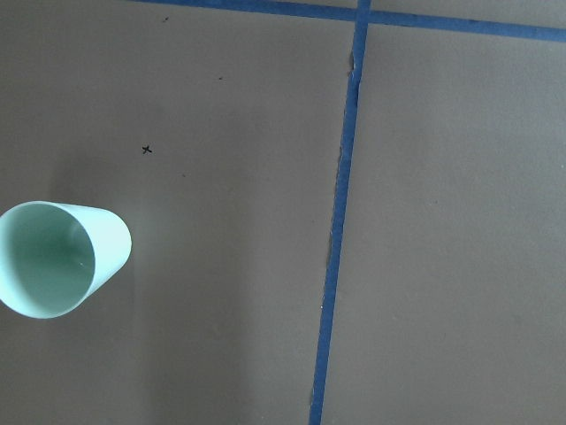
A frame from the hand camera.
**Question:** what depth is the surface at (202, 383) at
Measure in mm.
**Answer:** 352 mm.

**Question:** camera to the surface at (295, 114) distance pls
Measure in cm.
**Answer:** Looks like 33.5 cm.

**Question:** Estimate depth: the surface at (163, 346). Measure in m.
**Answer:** Close to 0.351 m.

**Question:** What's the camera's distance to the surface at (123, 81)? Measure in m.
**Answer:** Depth: 0.336 m.

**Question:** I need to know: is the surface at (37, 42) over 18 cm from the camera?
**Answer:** yes

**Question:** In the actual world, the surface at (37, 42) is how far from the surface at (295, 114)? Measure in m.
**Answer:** About 0.221 m apart.

